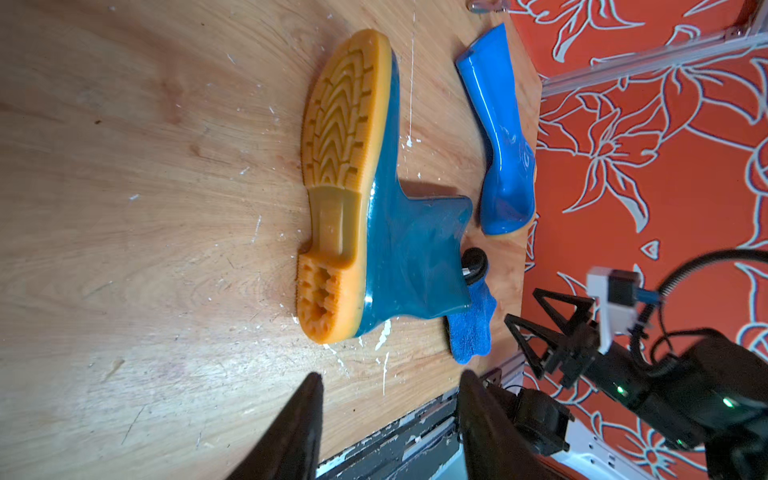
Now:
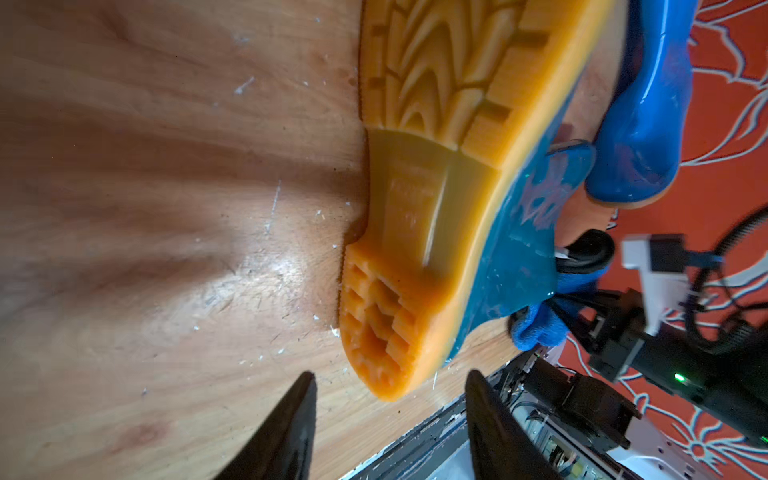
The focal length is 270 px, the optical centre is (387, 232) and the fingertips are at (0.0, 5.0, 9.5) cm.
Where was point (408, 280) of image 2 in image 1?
[332, 261]
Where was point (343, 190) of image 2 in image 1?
[296, 223]
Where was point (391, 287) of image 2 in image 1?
[324, 267]
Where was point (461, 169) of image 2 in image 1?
[347, 197]
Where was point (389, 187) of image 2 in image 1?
[320, 215]
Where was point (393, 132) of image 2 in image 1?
[318, 187]
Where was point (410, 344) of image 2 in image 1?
[335, 293]
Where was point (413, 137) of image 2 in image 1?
[327, 187]
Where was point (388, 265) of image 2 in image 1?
[322, 257]
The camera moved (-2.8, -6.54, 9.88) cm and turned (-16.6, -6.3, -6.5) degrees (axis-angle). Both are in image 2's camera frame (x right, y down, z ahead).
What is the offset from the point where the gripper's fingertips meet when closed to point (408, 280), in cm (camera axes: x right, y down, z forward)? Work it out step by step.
Same point in image 1: (332, 261)
Lens distortion: small
Without the rotation = (332, 261) rotated by (16.6, 6.3, 6.5) degrees = (364, 178)
Parallax in y = 178 - 280 = -102 px
Pixels from centre = 178 - 232 = -54 px
Depth = (focal length · move down - pixels from centre · move ahead) / parallax = (270 · (-6.54) - (-54) · 9.88) / (-102) = (-1765.8 - (-533.52)) / (-102) = -1232.28 / (-102) = 12.1 cm
Right of the camera ≈ 0.9 cm
Down from the camera ≈ 2.0 cm
From the fingertips = (right, down, depth) - fingertips = (0.9, 2.0, 12.1) - (0.0, 5.0, 9.5) = (0.9, -3.0, 2.6) cm
Would closing now pinch that exact spot? no
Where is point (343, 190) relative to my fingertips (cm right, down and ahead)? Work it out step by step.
Same point in image 1: (296, 223)
Lens distortion: small
Without the rotation = (296, 223) rotated by (16.6, 6.3, 6.5) degrees = (330, 134)
Parallax in y = 134 - 190 = -56 px
Pixels from centre = 134 - 232 = -98 px
Depth = (focal length · move down - pixels from centre · move ahead) / parallax = (270 · (-6.54) - (-98) · 9.88) / (-56) = (-1765.8 - (-968.24)) / (-56) = -797.56 / (-56) = 14.2 cm
Right of the camera = (x - centre x) · depth / focal length = (343 - 387) · 14.2 / 270 = -2.3 cm
Down from the camera = (y - centre y) · depth / focal length = (190 - 232) · 14.2 / 270 = -2.2 cm
From the fingertips = (right, down, depth) - fingertips = (-2.3, -2.2, 14.2) - (0.0, 5.0, 9.5) = (-2.3, -7.2, 4.7) cm
Would closing now pinch that exact spot? no
